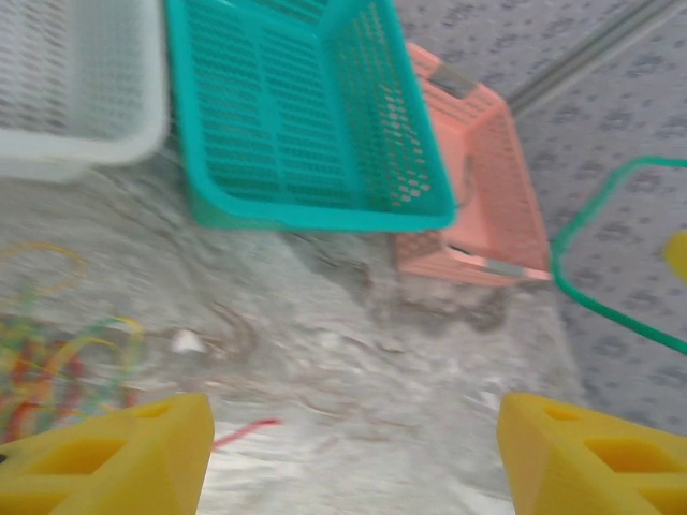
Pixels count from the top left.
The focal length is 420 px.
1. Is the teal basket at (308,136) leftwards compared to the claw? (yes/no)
Yes
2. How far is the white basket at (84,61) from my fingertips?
37.3cm.
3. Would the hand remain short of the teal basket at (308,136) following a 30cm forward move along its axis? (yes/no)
Yes
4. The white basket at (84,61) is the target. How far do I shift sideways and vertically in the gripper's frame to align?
21.6cm to the left, 7.0cm up.
